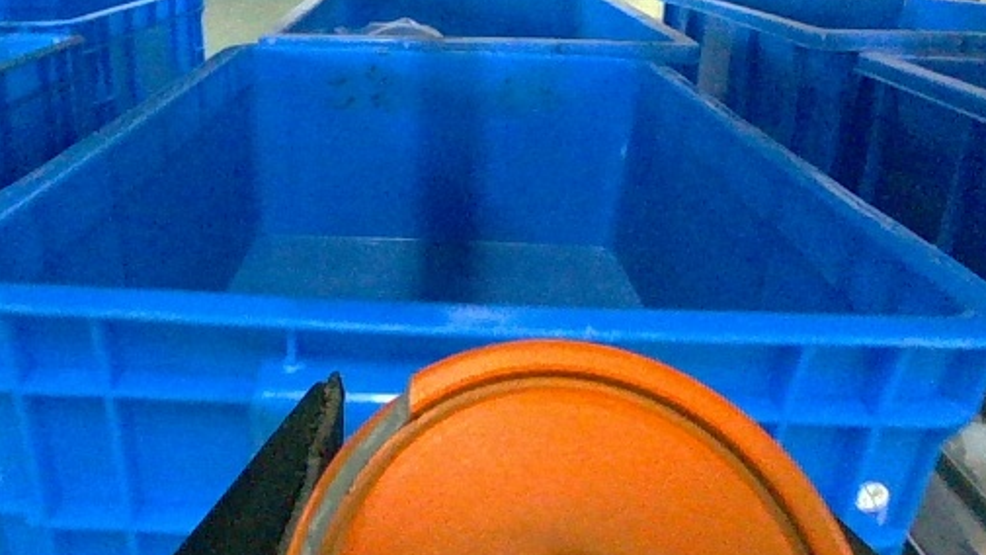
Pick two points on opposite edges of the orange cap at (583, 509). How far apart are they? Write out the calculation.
True span ~ 4.3 cm
Opposite edges: (303, 509), (826, 509)
Span in the image = 826 - 303 = 523 px
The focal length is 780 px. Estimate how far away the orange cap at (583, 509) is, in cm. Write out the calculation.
Distance from the camera = focal length * true span / span in the image = 780 * 4.3 / 523 = 6.4 cm
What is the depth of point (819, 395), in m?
0.215
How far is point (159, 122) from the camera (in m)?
0.404
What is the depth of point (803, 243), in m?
0.322
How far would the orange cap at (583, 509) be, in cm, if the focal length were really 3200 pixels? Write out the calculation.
Distance from the camera = focal length * true span / span in the image = 3200 * 4.3 / 523 = 26.3 cm
